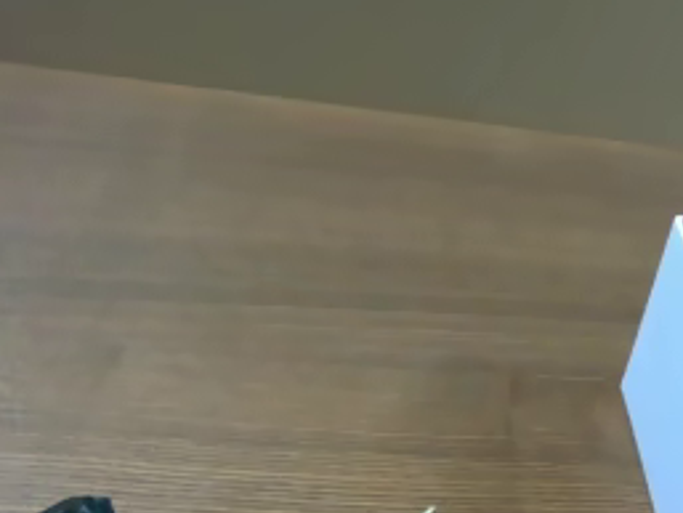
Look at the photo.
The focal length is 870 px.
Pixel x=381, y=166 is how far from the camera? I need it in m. 0.545 m
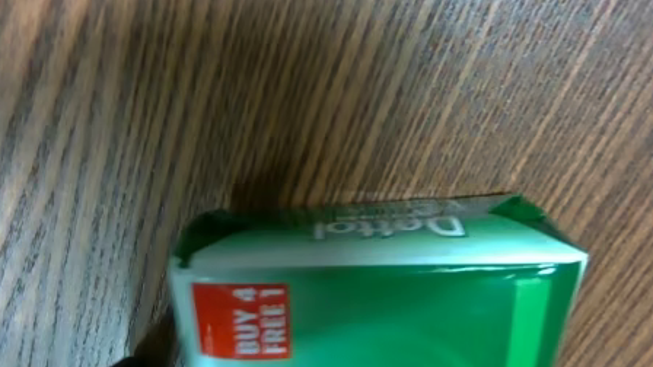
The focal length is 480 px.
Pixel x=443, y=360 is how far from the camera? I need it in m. 0.064 m
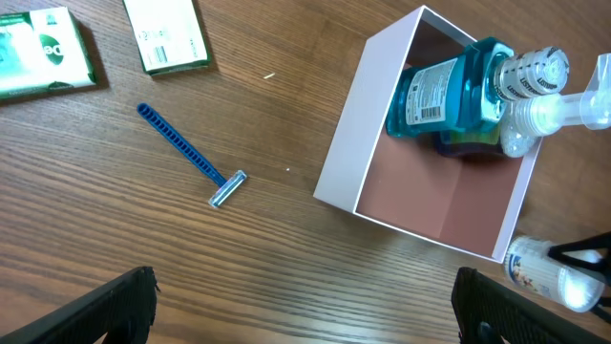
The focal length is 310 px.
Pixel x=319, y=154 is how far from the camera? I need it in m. 0.340 m
